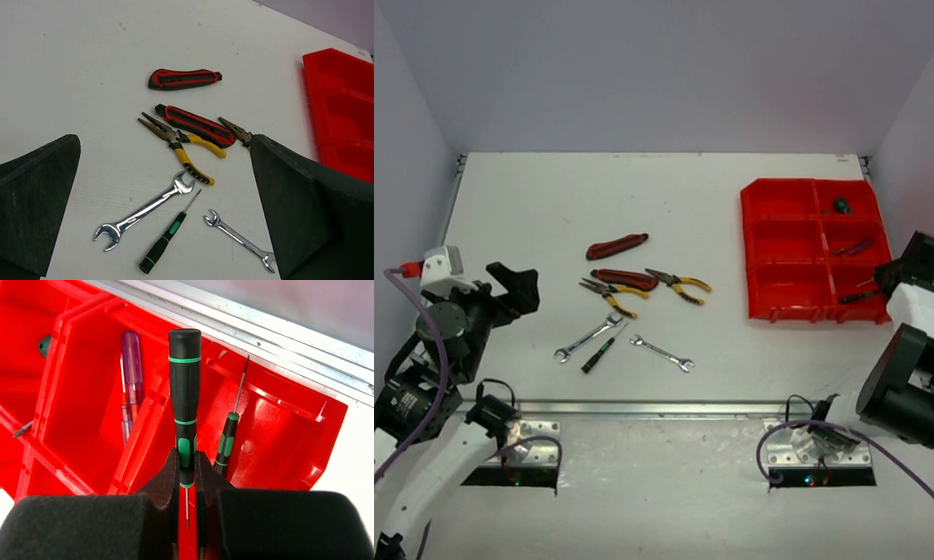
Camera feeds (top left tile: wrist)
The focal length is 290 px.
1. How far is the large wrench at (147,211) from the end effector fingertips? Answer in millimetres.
290
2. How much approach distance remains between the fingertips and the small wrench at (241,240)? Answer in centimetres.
4.0
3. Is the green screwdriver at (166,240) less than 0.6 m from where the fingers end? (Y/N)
Y
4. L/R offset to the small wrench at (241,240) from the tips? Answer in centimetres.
10.9 to the right
